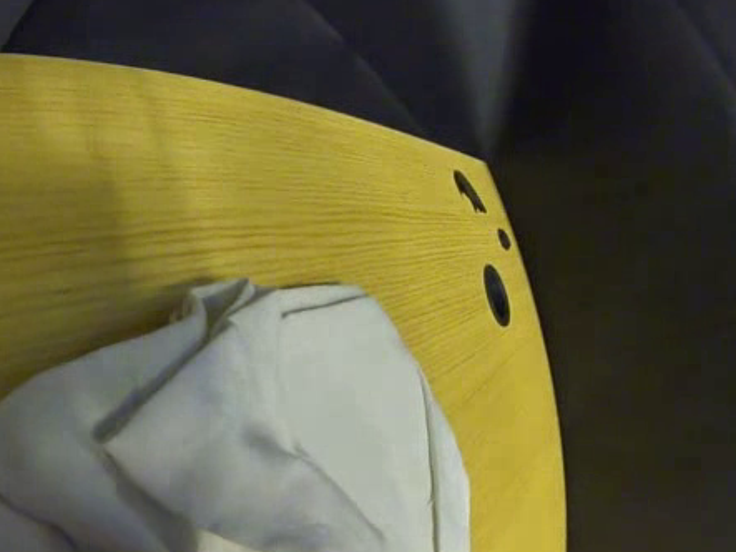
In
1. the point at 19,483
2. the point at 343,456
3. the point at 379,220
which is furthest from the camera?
the point at 379,220

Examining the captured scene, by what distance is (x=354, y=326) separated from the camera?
0.737 ft

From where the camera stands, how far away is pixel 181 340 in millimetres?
143

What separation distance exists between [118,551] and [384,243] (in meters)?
0.220

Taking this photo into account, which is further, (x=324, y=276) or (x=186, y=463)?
(x=324, y=276)

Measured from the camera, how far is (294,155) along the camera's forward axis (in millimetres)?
246

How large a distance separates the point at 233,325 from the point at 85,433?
0.062m

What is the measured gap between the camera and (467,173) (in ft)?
1.596

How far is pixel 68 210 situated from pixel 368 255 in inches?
6.22

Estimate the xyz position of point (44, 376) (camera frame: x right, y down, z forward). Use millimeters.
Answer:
(-76, 26, 107)

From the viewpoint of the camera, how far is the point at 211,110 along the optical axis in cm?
20.9

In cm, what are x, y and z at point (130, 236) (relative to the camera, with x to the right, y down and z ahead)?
(-7.2, -1.5, 15.2)

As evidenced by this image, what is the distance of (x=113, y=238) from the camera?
146 mm

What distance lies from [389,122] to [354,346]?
0.387 metres

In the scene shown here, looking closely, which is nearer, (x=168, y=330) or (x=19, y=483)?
(x=19, y=483)

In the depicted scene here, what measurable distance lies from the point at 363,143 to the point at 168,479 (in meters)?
0.251

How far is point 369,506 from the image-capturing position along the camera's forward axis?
0.641 feet

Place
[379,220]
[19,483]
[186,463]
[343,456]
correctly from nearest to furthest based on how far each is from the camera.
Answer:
[19,483]
[186,463]
[343,456]
[379,220]

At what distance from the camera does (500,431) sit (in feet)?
1.186

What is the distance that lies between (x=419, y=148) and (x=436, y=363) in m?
0.192

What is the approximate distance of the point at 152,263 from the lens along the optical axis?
0.156 metres

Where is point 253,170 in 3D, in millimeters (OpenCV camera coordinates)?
(-45, -50, 215)

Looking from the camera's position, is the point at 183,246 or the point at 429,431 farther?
the point at 429,431
